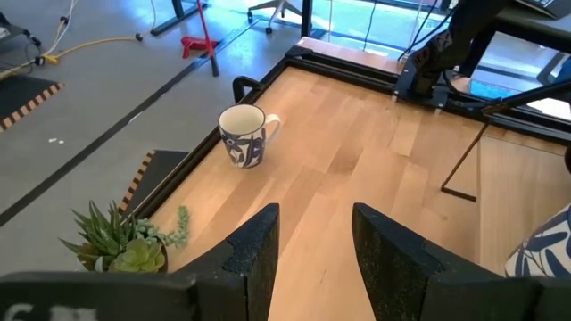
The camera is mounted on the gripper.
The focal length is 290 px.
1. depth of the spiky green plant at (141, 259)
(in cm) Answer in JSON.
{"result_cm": 39.3}
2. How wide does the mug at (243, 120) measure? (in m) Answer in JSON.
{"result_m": 0.090}
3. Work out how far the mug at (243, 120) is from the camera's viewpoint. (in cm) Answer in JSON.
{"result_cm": 53.8}
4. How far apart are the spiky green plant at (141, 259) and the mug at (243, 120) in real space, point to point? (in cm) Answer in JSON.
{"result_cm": 28.1}
